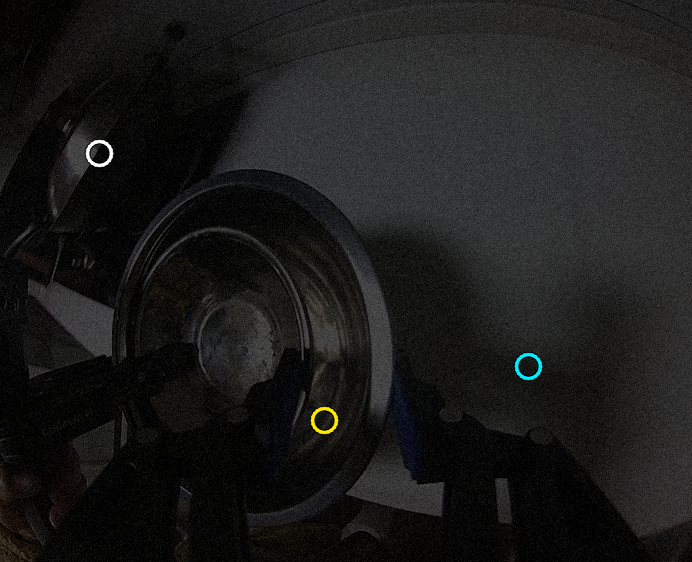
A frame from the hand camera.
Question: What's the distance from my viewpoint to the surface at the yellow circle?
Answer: 14.3 cm

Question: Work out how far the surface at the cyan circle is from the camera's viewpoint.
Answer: 20.1 cm

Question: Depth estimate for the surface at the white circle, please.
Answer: 24.4 cm

